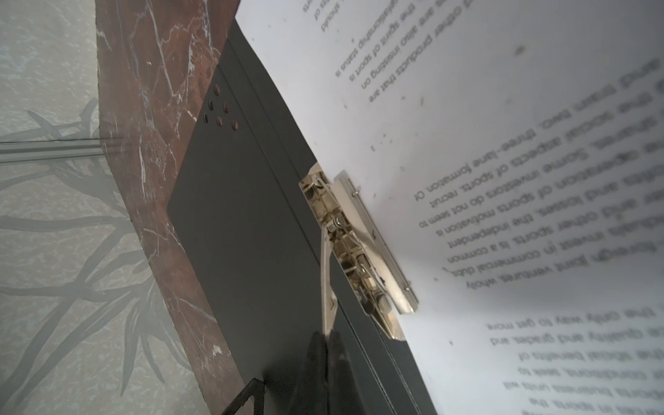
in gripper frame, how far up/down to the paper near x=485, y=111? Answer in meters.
0.080 m up

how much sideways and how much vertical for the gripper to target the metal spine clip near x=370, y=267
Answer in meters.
0.024 m to the right, 0.012 m up

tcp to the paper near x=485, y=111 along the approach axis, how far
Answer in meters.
around 0.020 m

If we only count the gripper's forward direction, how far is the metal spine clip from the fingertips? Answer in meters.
around 0.029 m

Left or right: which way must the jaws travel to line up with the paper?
right

